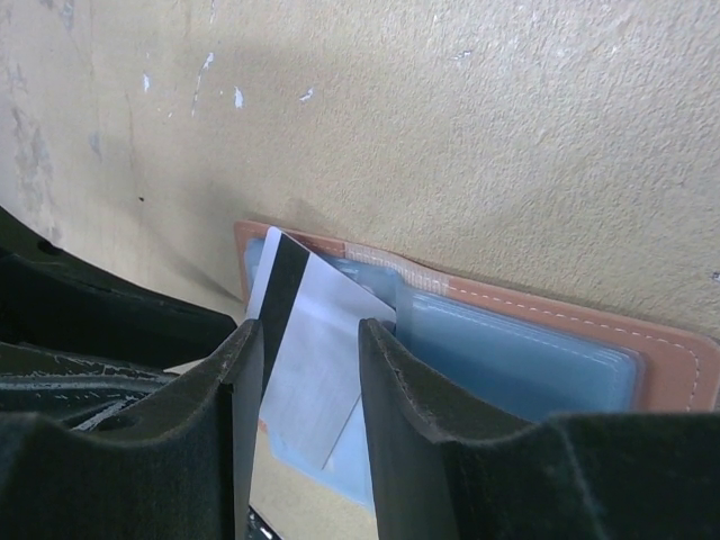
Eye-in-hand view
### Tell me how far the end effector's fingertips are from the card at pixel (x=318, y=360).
approx 1.1 inches

